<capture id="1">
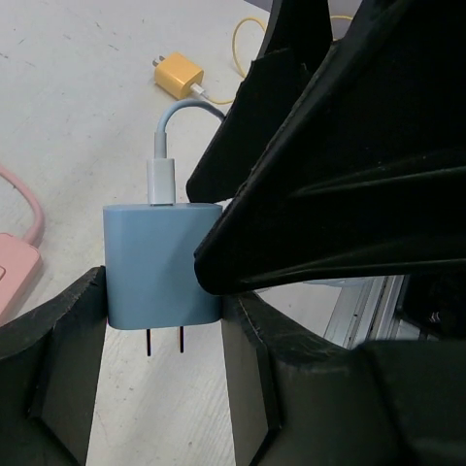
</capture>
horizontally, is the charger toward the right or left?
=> left
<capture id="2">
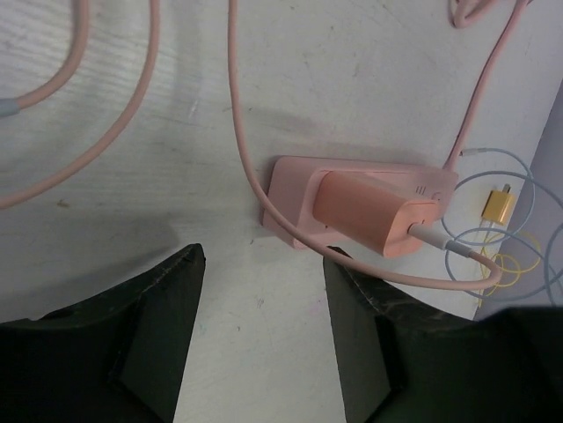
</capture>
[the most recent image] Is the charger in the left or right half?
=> right
